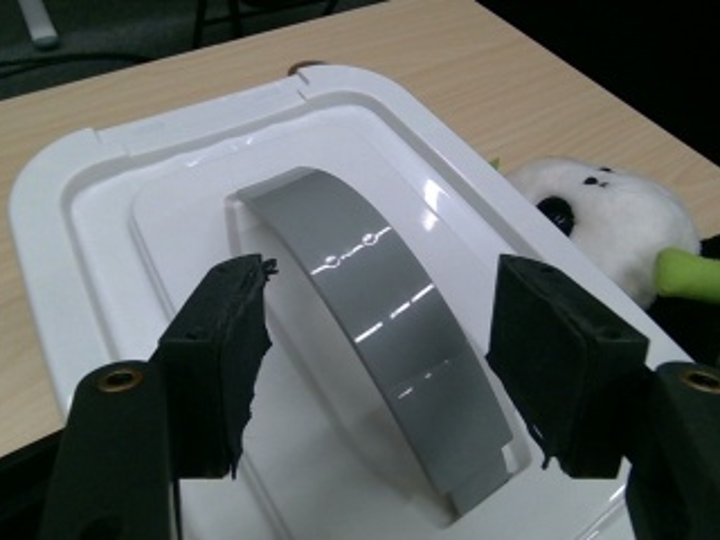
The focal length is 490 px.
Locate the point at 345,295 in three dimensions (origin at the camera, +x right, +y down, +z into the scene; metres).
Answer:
(-0.003, 0.006, 0.110)

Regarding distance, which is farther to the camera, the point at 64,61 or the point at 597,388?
the point at 64,61

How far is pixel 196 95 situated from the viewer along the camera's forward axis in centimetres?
41.2

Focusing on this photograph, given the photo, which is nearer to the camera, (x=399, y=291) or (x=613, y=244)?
(x=399, y=291)

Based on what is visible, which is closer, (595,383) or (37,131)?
(595,383)

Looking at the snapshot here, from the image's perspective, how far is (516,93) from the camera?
1.538 ft

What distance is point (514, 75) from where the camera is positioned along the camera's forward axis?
487 mm

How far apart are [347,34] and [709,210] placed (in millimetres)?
365

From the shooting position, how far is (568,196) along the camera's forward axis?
0.241m

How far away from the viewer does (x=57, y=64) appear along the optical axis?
138.9 centimetres

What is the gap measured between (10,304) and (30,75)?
1417 millimetres

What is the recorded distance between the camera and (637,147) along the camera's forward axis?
443mm

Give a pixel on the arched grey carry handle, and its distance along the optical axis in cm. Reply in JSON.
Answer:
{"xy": [376, 327], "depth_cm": 10.7}

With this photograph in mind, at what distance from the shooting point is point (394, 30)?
1.676 feet

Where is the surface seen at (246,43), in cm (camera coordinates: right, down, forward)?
(-11.0, -21.8, 46.6)

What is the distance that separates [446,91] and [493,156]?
0.091 metres

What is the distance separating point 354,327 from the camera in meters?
0.105
